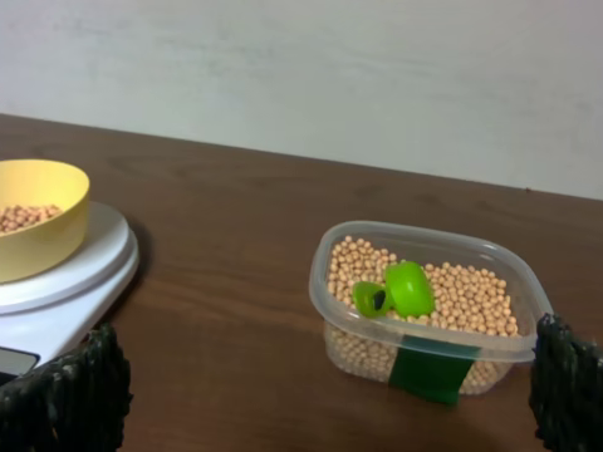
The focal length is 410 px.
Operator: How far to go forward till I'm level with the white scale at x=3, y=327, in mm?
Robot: 141 mm
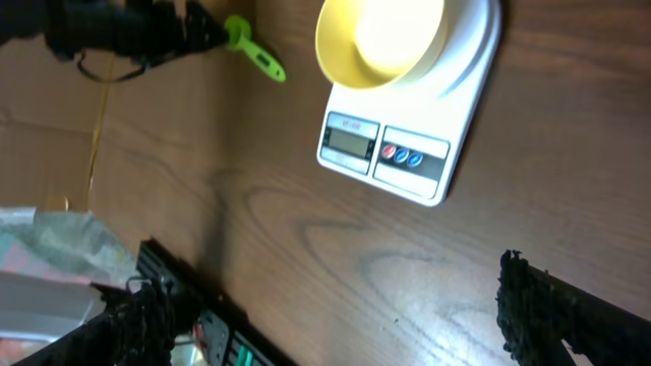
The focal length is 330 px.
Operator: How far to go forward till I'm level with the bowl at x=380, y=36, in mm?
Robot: 273 mm
